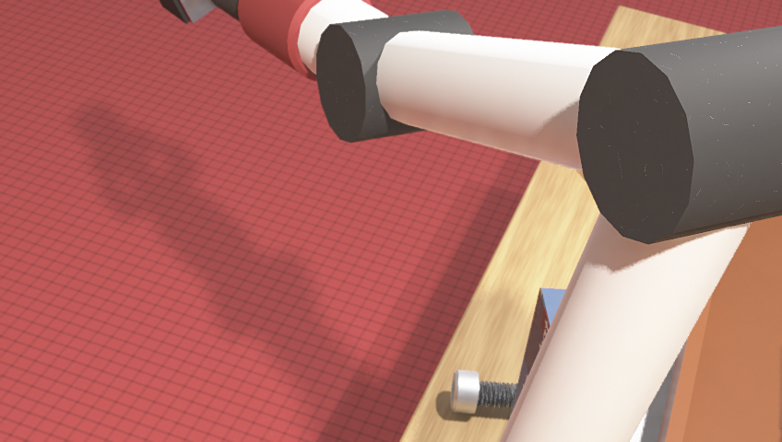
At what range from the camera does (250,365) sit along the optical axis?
2011mm

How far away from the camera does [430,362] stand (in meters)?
2.06

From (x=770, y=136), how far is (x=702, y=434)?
610mm

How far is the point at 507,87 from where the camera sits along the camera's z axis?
0.59 m

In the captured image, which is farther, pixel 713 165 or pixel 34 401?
pixel 34 401

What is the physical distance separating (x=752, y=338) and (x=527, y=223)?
0.22 m

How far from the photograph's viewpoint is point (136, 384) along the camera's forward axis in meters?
1.95

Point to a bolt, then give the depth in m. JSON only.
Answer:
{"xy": [479, 392], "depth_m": 1.011}

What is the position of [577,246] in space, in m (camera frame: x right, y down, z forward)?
(0.163, 0.022, 1.210)

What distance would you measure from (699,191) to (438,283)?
1.77 metres

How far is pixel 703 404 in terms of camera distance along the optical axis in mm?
1056

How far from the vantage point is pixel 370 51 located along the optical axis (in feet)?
2.47

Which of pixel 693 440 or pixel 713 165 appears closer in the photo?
pixel 713 165

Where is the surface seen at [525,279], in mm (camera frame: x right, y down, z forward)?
(112, 49, 1162)

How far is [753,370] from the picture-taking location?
109.6cm

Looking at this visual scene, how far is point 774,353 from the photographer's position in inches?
43.94

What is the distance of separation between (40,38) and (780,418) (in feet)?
6.47

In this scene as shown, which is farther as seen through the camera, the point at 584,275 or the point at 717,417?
the point at 717,417
